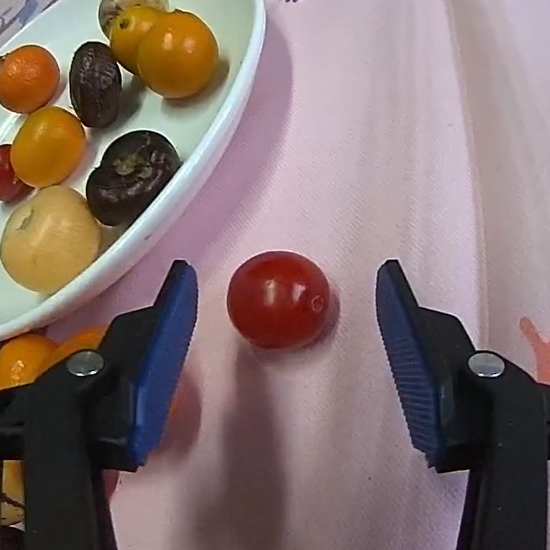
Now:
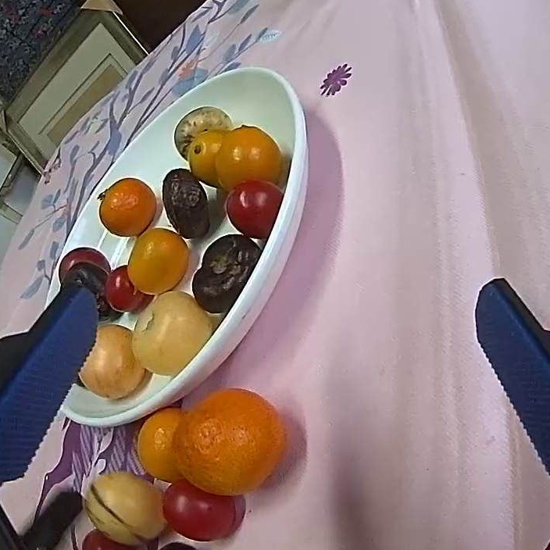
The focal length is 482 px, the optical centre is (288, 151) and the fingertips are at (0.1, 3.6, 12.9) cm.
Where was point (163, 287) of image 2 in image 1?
[49, 179]
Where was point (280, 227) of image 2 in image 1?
[212, 138]
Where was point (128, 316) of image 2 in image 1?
[1, 206]
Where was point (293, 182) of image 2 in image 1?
[237, 89]
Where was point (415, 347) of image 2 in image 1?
[367, 317]
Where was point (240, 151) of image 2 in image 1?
[171, 39]
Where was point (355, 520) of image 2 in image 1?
[268, 518]
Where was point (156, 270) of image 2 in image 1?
[44, 157]
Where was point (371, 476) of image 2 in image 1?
[295, 467]
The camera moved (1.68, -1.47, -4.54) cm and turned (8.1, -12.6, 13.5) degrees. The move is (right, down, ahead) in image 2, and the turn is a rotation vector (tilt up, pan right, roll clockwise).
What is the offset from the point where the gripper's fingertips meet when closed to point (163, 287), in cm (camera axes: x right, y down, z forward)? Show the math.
Match in image 1: (49, 179)
Lens distortion: too large to triangulate
Estimated depth: about 26.8 cm
Right of the camera: about -7.3 cm
Down from the camera: about 7.9 cm
Offset = (right, down, depth) - fingertips = (-7.3, 7.9, 26.8) - (0.1, 3.6, 12.9) = (-7.4, 4.3, 13.9) cm
If I closed now, would that point be between the fingertips? no
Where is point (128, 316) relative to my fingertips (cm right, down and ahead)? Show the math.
Match in image 1: (1, 206)
Lens distortion: too large to triangulate
Estimated depth: about 29.6 cm
Right of the camera: about -10.7 cm
Down from the camera: about 11.0 cm
Offset = (right, down, depth) - fingertips = (-10.7, 11.0, 29.6) - (0.1, 3.6, 12.9) = (-10.8, 7.4, 16.7) cm
If I closed now, would that point be between the fingertips? no
